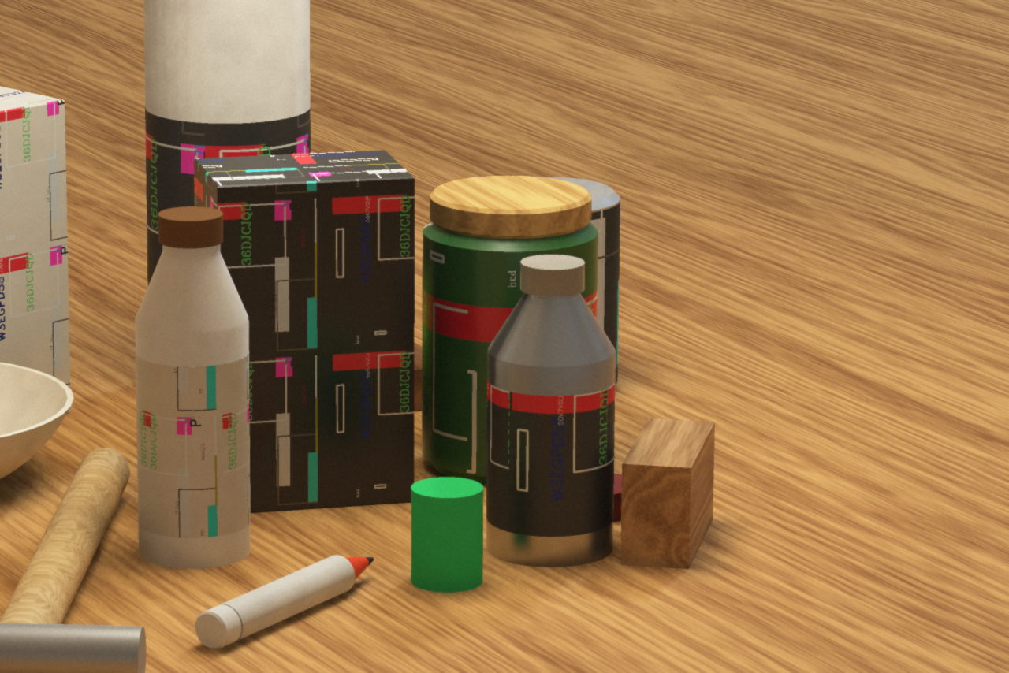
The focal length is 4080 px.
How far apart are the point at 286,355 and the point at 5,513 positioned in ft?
0.52

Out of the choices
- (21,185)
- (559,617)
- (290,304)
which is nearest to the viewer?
(559,617)

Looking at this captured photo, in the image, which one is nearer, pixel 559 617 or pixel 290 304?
pixel 559 617

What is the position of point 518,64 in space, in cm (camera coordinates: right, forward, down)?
(1.1, 311.3, -20.8)

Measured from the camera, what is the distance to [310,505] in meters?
2.00

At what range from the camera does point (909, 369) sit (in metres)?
2.26

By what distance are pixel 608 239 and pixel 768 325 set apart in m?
0.21

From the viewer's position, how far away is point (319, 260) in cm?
196.6

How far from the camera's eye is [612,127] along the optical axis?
113.70 inches

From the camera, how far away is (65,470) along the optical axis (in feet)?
6.76

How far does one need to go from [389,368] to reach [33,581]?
10.09 inches

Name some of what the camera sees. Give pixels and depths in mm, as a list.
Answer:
- block (667, 493): 1903 mm
- bottle (192, 401): 1885 mm

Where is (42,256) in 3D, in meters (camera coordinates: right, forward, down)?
(-0.241, 2.126, -0.042)

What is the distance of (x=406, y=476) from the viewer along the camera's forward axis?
2.00 metres

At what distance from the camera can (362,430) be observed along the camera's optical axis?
1993mm

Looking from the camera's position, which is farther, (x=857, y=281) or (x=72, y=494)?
(x=857, y=281)

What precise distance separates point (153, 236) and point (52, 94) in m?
0.83

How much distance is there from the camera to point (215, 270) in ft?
6.18
